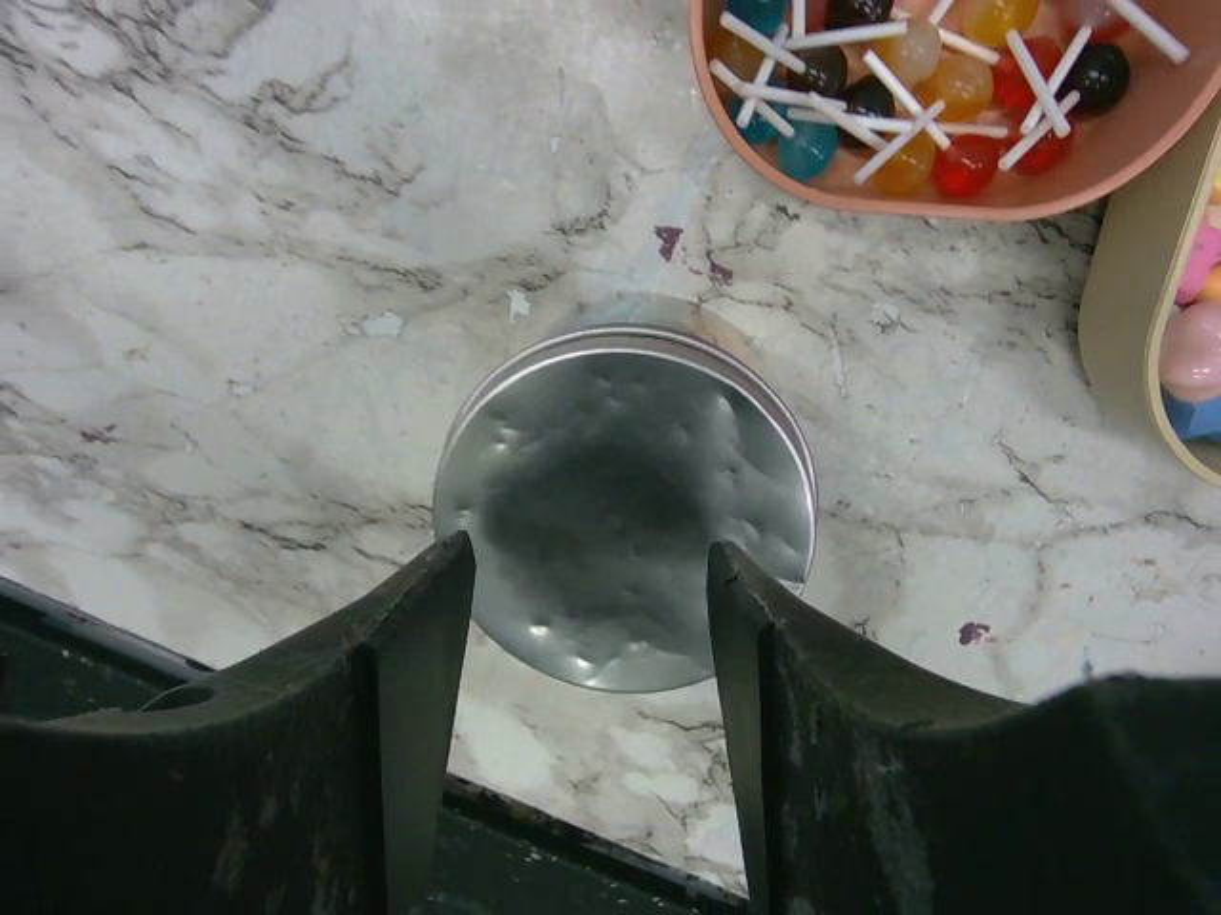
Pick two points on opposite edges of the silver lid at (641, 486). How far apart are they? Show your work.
Actual span ≈ 8.3 cm
Endpoints: (487, 634), (757, 375)
Apparent span = sqrt((757 - 487)^2 + (634 - 375)^2) = 374 px
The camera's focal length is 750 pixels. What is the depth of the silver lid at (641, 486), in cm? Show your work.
Depth = focal length * actual span / apparent span = 750 * 8.3 / 374 = 16.6 cm
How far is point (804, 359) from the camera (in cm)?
21.0
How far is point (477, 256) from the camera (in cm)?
21.1
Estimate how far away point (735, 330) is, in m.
0.209
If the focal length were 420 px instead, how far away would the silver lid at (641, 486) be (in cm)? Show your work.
Depth = focal length * actual span / apparent span = 420 * 8.3 / 374 = 9.3 cm
